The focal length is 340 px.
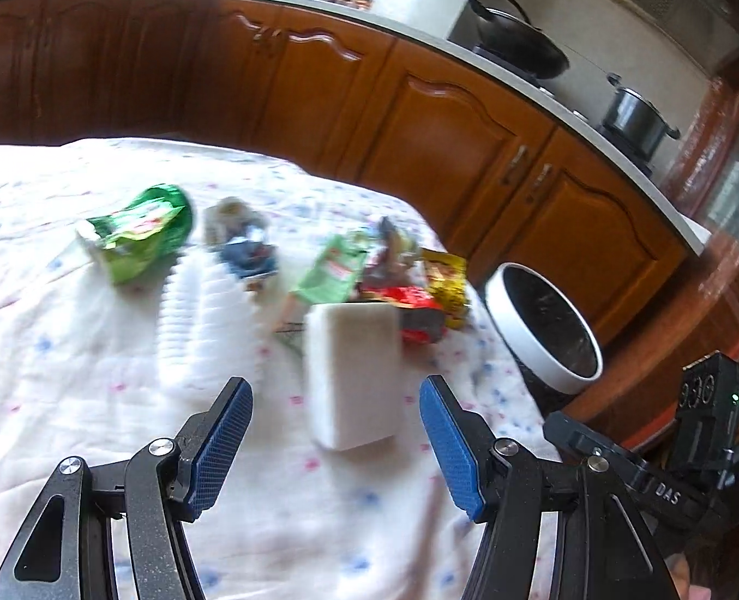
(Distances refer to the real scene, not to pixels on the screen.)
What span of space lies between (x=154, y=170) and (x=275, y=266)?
20.3 centimetres

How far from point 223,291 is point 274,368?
6.3 cm

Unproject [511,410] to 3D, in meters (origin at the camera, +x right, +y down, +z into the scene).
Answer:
(0.131, 0.099, 0.275)

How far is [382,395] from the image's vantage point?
0.604 feet

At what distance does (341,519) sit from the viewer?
6.20 inches

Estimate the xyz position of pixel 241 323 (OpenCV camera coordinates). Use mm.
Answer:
(-70, 13, 175)

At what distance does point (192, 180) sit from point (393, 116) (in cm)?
65.6

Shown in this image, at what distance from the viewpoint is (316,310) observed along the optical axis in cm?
17.0

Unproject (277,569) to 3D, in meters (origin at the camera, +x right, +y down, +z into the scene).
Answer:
(-0.041, 0.135, 0.123)

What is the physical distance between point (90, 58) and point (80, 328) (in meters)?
1.29

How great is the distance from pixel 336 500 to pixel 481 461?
12.3 centimetres

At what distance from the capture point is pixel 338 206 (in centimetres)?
38.4

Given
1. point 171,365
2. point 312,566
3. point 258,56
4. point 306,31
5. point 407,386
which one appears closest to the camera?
point 312,566

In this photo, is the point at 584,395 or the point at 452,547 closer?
the point at 452,547

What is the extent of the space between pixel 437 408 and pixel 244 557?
0.405ft

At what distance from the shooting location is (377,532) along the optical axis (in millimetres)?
158

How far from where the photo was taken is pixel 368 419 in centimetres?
17.6

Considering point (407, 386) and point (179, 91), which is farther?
point (179, 91)

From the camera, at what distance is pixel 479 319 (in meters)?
0.34

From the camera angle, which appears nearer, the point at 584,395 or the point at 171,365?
the point at 171,365

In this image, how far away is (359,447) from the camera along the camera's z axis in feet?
0.64

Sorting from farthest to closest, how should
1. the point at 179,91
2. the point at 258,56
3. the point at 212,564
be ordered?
the point at 179,91 → the point at 258,56 → the point at 212,564

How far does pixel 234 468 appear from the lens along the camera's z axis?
0.501 ft
